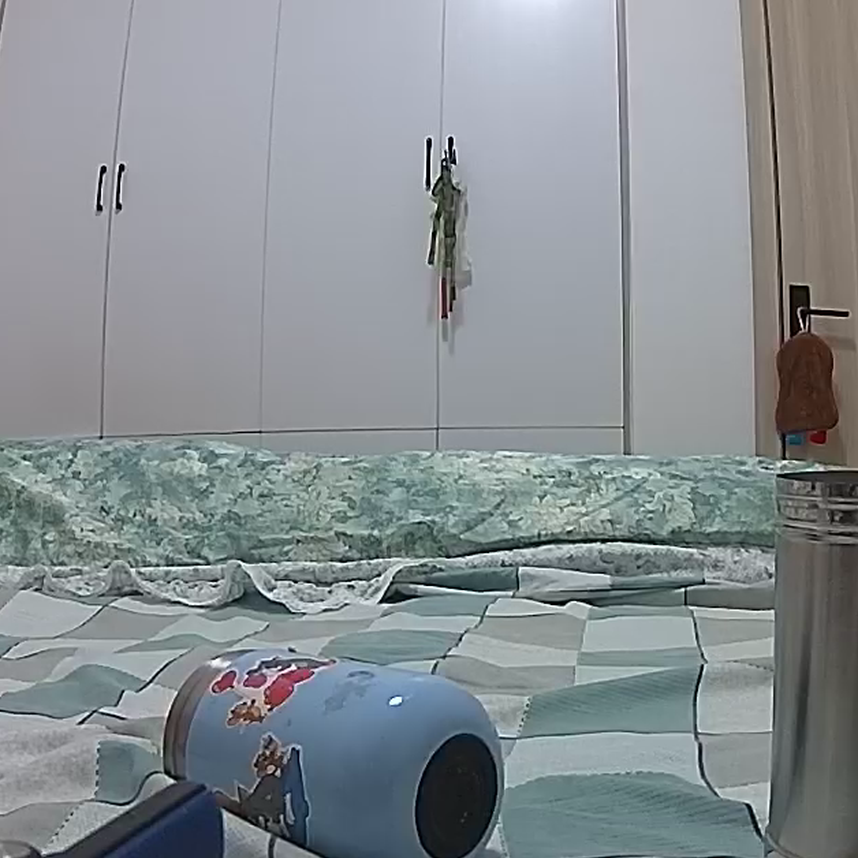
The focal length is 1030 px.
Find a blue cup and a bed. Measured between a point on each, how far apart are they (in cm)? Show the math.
Blue cup: pixel (336, 767), depth: about 32.8 cm
Bed: pixel (625, 719), depth: about 59.6 cm
Offset across the image: about 11.7 cm
Depth offset = 59.6 - 32.8 = 26.8 cm
Distance = sqrt(offset across the image^2 + depth offset^2) = sqrt(11.7^2 + 26.8^2) = 29.2 cm
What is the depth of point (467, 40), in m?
2.323
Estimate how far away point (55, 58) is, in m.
2.336
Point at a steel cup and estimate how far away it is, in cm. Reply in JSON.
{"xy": [857, 678], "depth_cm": 32.4}
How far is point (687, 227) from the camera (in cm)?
234.5
